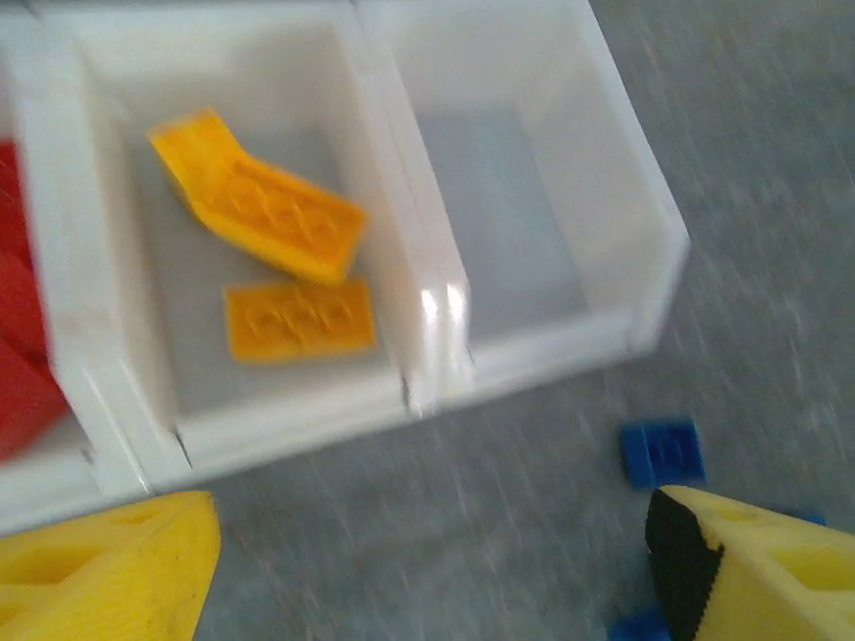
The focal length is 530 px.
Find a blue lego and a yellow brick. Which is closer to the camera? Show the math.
Blue lego: at (660, 448), depth ~ 26.6 cm
Yellow brick: at (281, 321), depth ~ 23.8 cm
Compare the depths: 23.8 < 26.6
Closer to the camera: yellow brick
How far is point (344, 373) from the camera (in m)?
0.259
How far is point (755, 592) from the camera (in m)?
0.063
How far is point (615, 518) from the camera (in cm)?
27.2
